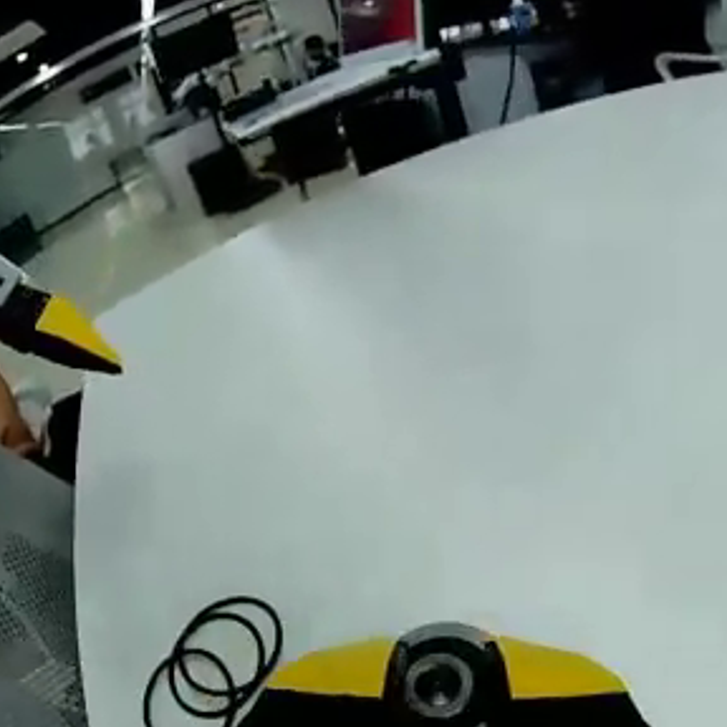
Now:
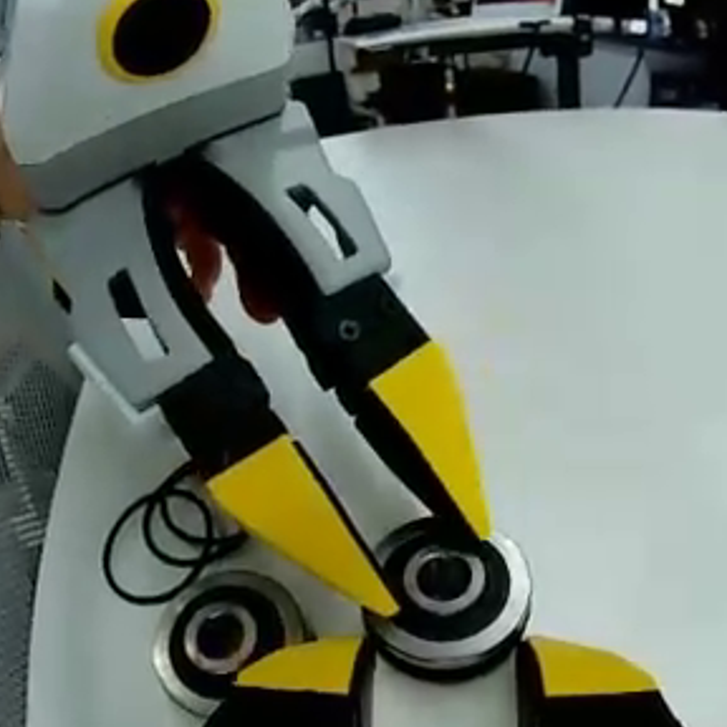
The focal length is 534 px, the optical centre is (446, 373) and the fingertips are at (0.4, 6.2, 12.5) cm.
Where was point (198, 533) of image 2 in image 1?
[220, 687]
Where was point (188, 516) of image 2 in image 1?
[206, 672]
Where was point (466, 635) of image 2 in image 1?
out of view
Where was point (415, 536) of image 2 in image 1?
[408, 649]
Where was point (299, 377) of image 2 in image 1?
[246, 489]
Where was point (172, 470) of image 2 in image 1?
[181, 631]
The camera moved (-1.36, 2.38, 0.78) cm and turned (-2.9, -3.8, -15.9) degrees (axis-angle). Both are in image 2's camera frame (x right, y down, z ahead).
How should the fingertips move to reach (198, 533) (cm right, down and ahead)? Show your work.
Same point in image 1: (220, 687)
Lens distortion: too large to triangulate
Depth ≈ 15.5 cm
Right of the camera ≈ -8.1 cm
Down from the camera ≈ 5.2 cm
From the fingertips = (right, down, depth) − fingertips = (-8.1, 5.2, 15.5) − (0.4, 6.2, 12.5) = (-8.5, -1.0, 3.0) cm
If I closed now, would that point be between the fingertips? no
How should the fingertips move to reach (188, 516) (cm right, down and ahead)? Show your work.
Same point in image 1: (206, 672)
Lens distortion: too large to triangulate
Depth ≈ 16.0 cm
Right of the camera ≈ -8.7 cm
Down from the camera ≈ 4.8 cm
From the fingertips = (right, down, depth) − fingertips = (-8.7, 4.8, 16.0) − (0.4, 6.2, 12.5) = (-9.1, -1.4, 3.5) cm
If I closed now, would that point be between the fingertips? no
